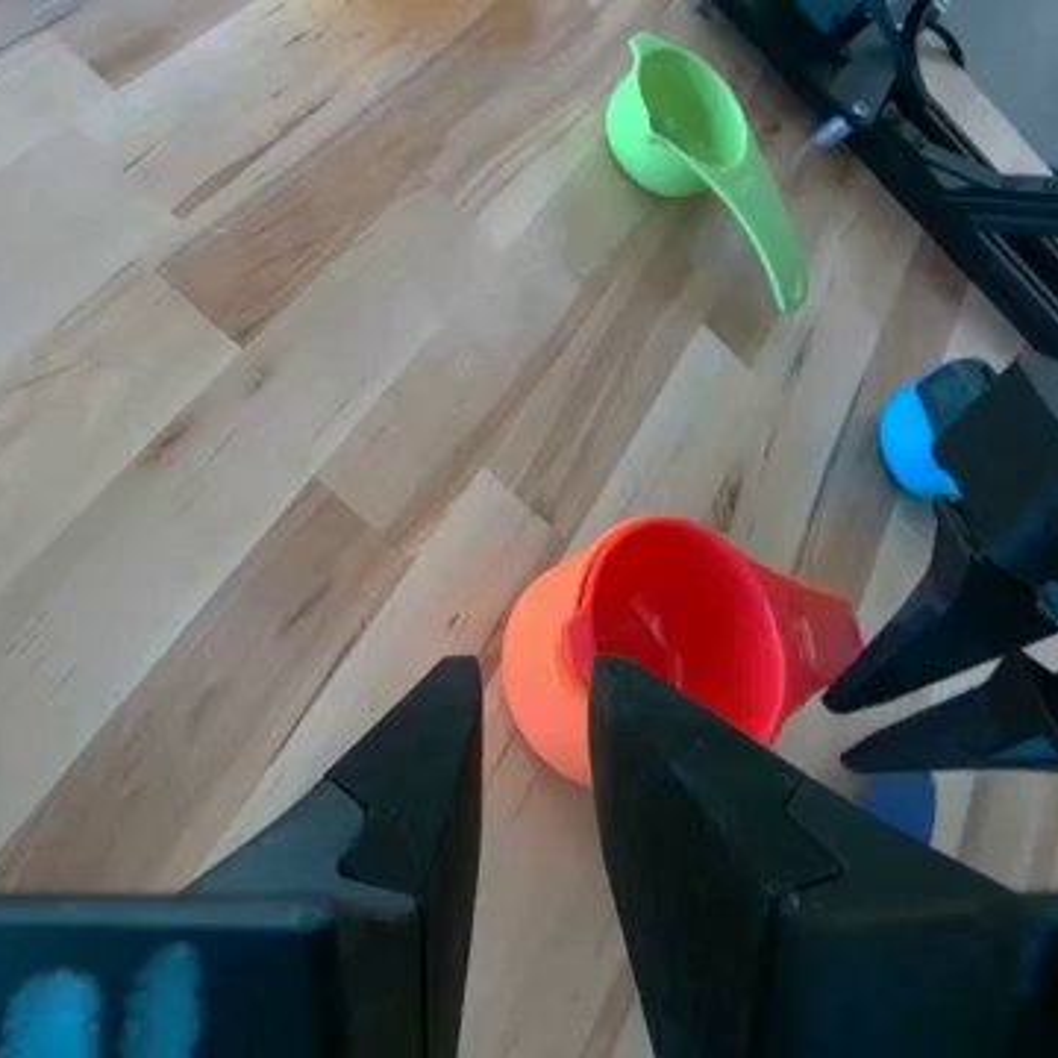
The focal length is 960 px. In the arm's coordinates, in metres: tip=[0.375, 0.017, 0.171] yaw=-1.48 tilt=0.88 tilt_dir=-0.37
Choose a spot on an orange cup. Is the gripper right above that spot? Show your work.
Orange cup: at (659, 598)
Spot straight below the gripper: (177, 846)
Gap right in the picture ≈ 0.147 m
Gap up in the picture ≈ 0.087 m
Picture right, in the arm's axes = (cos(yaw), sin(yaw)) = (cos(-1.48), sin(-1.48)) = (0.091, -0.996)
Picture up, in the arm's axes = (-sin(yaw), cos(yaw)) = (0.996, 0.091)
Move = gap right × picture right + gap up × picture up = 0.147 × (0.091, -0.996) + 0.087 × (0.996, 0.091) = (0.100, -0.138) m
Goal = tip + move = (0.375, 0.017) + (0.100, -0.138) = (0.475, -0.121) m
Length of the move = √(0.100² + (-0.138)²) = 0.170 m
Lined up (within 0.02 m)? 0.170 ≥ 0.02, so no
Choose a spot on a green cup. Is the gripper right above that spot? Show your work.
Green cup: at (683, 148)
Spot straight below the gripper: (177, 846)
Gap right in the picture ≈ 0.182 m
Gap up in the picture ≈ 0.310 m
Picture right, in the arm's axes = (cos(yaw), sin(yaw)) = (cos(-1.48), sin(-1.48)) = (0.091, -0.996)
Picture up, in the arm's axes = (-sin(yaw), cos(yaw)) = (0.996, 0.091)
Move = gap right × picture right + gap up × picture up = 0.182 × (0.091, -0.996) + 0.310 × (0.996, 0.091) = (0.325, -0.153) m
Goal = tip + move = (0.375, 0.017) + (0.325, -0.153) = (0.700, -0.136) m
Length of the move = √(0.325² + (-0.153)²) = 0.359 m
Lined up (within 0.02 m)? 0.359 ≥ 0.02, so no
